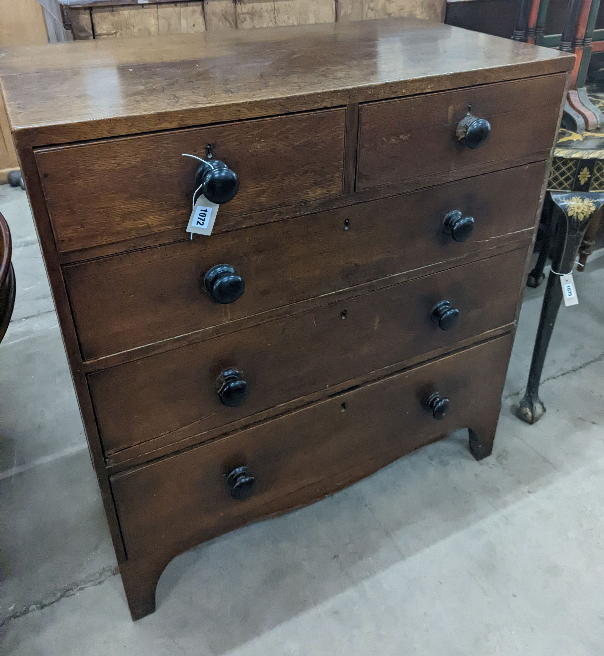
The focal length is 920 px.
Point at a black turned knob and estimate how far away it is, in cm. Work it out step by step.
Pixel: (217, 181)
Edge pixels: (201, 163), (233, 198)
Size in pixels = √((233 − 201)² + (198 − 163)²) = 47 px
Real size ≈ 5.9 cm
Depth = focal length × real size ÷ size in pixels = 920 × 5.9 ÷ 47 = 115.5 cm
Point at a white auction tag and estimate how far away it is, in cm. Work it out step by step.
Pixel: (203, 216)
Edge pixels: (191, 238), (208, 200)
Size in pixels = √((208 − 191)² + (238 − 200)²) = 42 px
Real size ≈ 5.4 cm
Depth = focal length × real size ÷ size in pixels = 920 × 5.4 ÷ 42 = 118.3 cm
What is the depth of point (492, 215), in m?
1.46
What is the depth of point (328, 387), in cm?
148.8
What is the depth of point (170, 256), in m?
1.22
